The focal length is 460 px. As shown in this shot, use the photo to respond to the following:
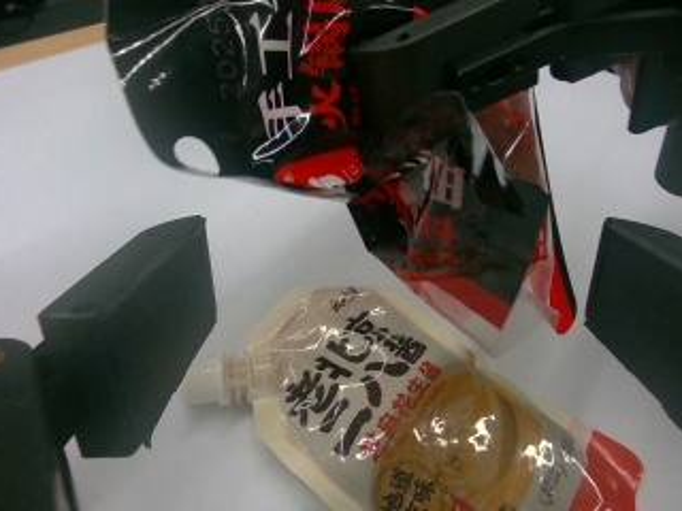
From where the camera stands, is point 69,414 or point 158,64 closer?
point 69,414

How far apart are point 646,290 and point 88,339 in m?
0.091

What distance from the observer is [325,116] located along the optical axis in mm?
98

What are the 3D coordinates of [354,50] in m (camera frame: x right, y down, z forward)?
(0.003, -0.042, 0.094)

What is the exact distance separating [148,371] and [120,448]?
1.2cm

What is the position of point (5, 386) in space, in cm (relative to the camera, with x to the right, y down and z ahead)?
(-4.1, 1.6, 5.9)

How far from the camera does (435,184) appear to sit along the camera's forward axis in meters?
0.102

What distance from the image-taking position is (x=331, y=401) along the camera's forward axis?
180mm

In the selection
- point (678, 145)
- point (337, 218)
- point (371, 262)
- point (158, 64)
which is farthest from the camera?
point (337, 218)

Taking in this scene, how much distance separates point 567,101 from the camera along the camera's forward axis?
1.261ft

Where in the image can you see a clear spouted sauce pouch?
(410, 424)

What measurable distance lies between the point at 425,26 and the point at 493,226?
0.045m

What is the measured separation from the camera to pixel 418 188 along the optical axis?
0.104 meters

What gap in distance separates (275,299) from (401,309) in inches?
2.42

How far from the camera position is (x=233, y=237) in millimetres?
254

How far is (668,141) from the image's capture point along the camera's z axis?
0.161 meters

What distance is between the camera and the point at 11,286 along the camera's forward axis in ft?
0.735
